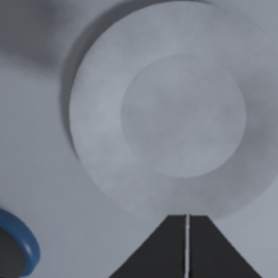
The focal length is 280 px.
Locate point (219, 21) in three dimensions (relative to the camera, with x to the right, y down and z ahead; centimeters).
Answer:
(5.7, -8.8, 18.9)

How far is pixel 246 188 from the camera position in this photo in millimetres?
222

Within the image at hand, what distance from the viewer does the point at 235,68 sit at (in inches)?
8.10

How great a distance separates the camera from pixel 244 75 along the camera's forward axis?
0.672ft

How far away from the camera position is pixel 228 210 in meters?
0.227

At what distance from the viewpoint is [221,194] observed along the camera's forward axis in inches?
9.05

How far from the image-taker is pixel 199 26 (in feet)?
0.642

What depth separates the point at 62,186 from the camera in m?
0.271

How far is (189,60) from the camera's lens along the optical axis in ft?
0.699

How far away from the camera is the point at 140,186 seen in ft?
0.796
